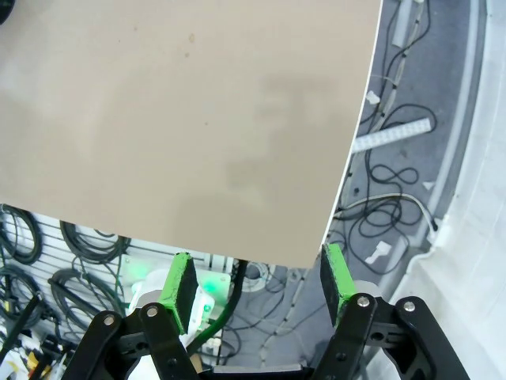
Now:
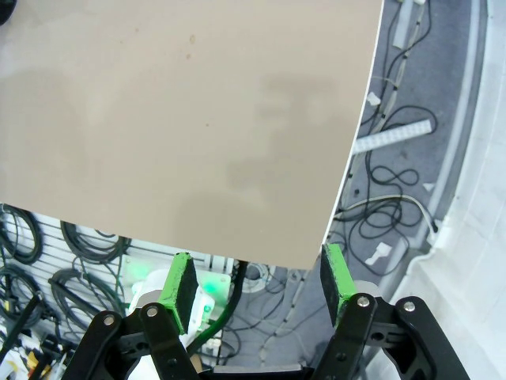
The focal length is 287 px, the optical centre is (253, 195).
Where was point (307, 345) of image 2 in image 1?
[308, 344]
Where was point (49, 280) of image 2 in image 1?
[49, 280]
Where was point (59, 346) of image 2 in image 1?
[59, 346]
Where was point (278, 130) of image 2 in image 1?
[277, 128]
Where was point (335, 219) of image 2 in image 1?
[335, 218]
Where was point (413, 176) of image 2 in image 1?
[412, 175]
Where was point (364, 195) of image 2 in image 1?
[363, 194]
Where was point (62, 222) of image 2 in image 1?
[62, 222]
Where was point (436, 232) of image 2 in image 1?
[435, 230]
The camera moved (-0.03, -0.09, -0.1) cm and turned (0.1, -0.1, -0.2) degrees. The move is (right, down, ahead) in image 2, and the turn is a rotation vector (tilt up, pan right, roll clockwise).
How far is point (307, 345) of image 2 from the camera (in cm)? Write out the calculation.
Same point in image 1: (308, 344)
Lens distortion: too large to triangulate
Depth ≈ 151.8 cm
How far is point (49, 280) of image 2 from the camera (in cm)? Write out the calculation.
Same point in image 1: (49, 280)
Lens distortion: too large to triangulate
Depth ≈ 59.6 cm
